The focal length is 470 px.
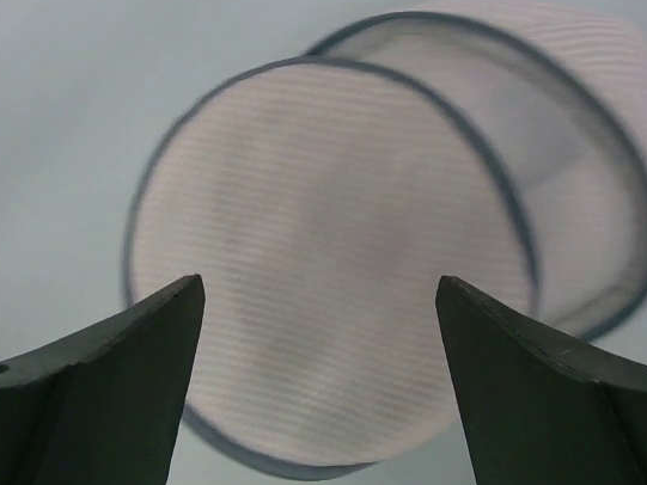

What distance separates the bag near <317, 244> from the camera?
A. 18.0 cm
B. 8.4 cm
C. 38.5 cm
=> A. 18.0 cm
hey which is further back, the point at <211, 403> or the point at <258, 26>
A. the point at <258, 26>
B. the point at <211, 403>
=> A. the point at <258, 26>
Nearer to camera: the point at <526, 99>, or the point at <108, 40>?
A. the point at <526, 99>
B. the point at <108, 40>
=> A. the point at <526, 99>
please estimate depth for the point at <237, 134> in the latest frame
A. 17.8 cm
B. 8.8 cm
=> A. 17.8 cm
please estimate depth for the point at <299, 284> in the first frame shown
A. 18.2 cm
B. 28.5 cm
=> A. 18.2 cm
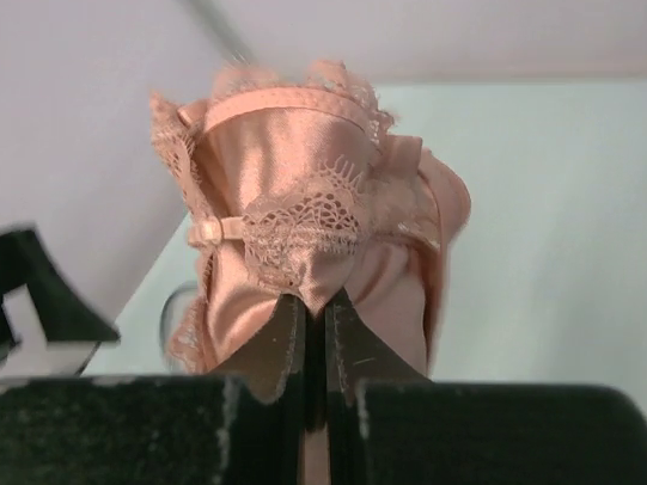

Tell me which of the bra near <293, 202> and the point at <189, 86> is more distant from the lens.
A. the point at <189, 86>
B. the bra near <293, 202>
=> A. the point at <189, 86>
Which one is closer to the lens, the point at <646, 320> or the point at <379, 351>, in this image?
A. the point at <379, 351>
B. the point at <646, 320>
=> A. the point at <379, 351>
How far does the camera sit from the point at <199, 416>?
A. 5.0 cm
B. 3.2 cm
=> B. 3.2 cm
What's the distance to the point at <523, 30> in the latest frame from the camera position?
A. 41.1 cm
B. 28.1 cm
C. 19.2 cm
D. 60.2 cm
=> D. 60.2 cm
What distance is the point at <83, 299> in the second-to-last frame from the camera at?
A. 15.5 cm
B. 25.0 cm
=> B. 25.0 cm
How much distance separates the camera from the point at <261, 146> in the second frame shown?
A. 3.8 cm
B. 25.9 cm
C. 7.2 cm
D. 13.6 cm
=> D. 13.6 cm
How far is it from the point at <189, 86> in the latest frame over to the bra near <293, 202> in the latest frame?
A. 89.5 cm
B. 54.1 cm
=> A. 89.5 cm
